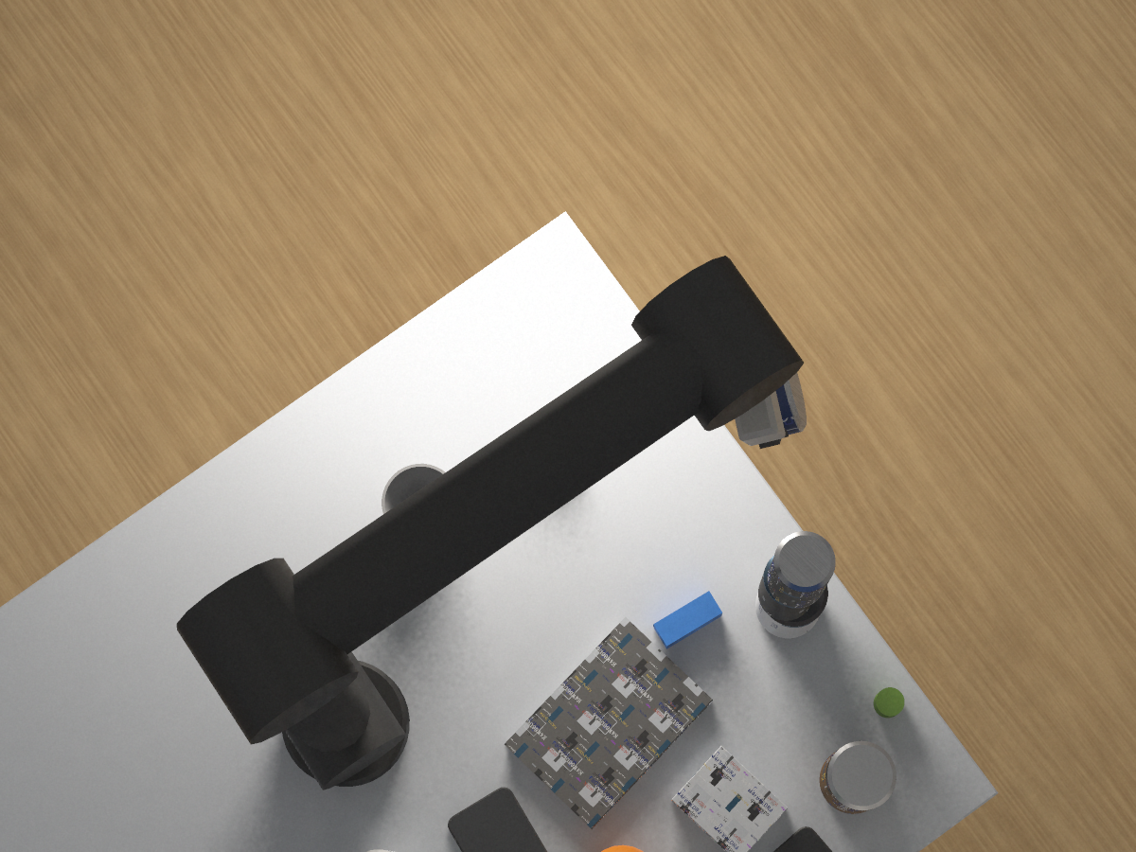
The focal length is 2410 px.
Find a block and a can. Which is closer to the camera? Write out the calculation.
Block: pixel (687, 619), depth ≈ 242.9 cm
Can: pixel (801, 569), depth ≈ 207.5 cm
Depths: 207.5 < 242.9
Closer: can
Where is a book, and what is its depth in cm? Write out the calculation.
Position in the image: (608, 722)
Endpoints: (548, 786), (669, 659)
Apparent size = √((669 − 548)² + (786 − 659)²) = 175 px
True size ≈ 17.6 cm
Distance from the camera = focal length × true size / apparent size = 2410 × 17.6 / 175 = 242.4 cm
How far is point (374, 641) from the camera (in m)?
2.468
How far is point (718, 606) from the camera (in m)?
2.431
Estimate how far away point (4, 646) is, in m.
2.481
